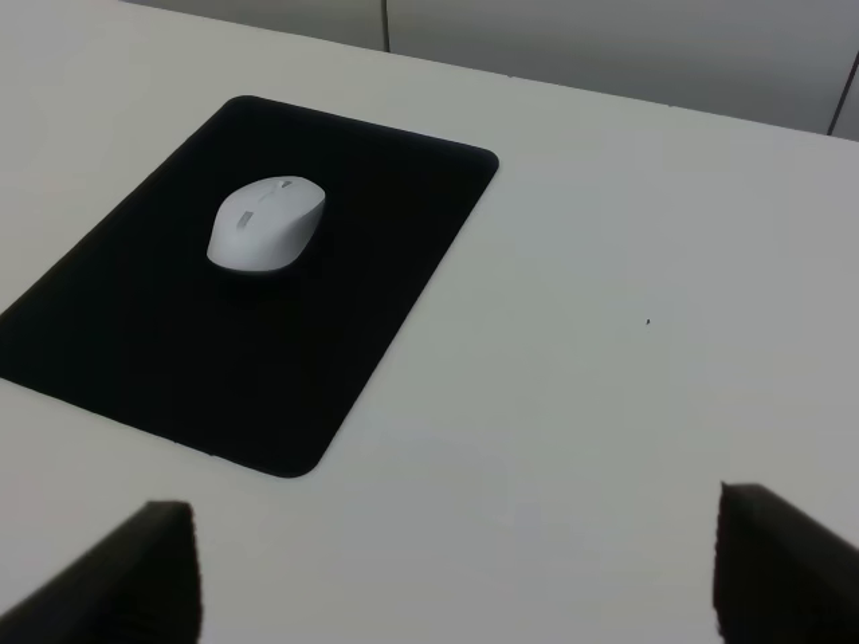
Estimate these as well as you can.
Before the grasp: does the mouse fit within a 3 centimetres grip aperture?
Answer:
no
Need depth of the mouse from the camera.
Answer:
53.0 centimetres
